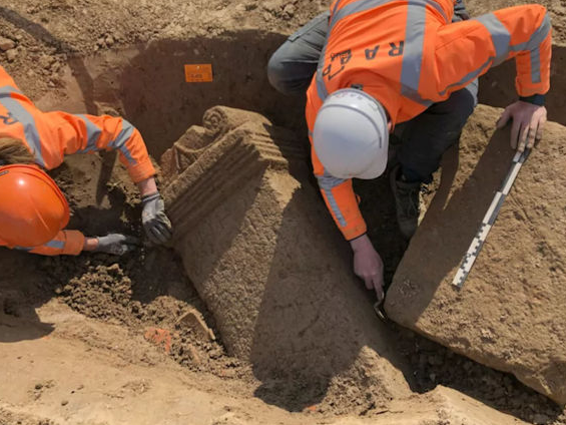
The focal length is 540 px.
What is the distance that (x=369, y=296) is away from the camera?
327cm

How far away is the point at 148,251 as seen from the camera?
393 centimetres

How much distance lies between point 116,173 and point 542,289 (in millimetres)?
2901

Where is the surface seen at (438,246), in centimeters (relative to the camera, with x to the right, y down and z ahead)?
(86, 18, 300)

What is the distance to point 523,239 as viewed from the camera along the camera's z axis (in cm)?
279

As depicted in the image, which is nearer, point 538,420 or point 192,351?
point 538,420

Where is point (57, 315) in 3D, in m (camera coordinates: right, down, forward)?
(-1.47, 0.67, 3.60)

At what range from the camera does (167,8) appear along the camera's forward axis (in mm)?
3979

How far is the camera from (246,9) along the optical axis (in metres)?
3.84

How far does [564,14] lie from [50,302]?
3.88 meters

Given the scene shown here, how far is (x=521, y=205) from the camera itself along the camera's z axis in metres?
2.83

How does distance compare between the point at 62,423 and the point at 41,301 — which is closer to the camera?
the point at 62,423

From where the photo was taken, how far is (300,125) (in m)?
3.97

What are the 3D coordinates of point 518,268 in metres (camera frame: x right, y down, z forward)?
(1.20, 0.28, 2.76)

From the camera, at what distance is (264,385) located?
3.17 metres

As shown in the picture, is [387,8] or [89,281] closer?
[387,8]

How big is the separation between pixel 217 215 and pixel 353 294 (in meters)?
1.03

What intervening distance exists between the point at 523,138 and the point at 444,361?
1.29 meters

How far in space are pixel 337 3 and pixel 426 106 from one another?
87 centimetres

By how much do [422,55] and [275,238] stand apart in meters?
1.33

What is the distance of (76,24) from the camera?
13.3 ft
